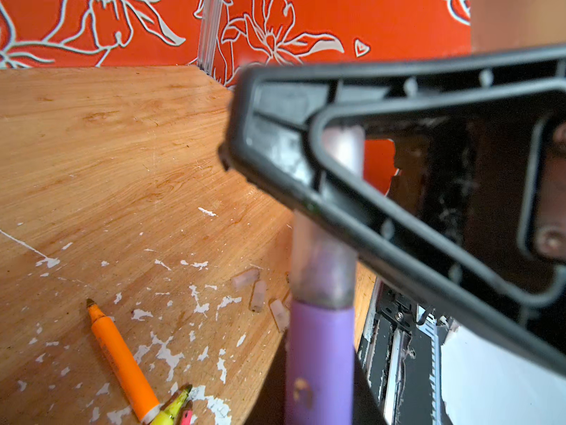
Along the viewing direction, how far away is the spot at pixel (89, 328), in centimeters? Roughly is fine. 26cm
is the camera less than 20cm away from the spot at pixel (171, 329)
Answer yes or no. no
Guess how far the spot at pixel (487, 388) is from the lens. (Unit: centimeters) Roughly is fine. 35cm
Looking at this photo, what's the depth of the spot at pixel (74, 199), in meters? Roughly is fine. 0.34m
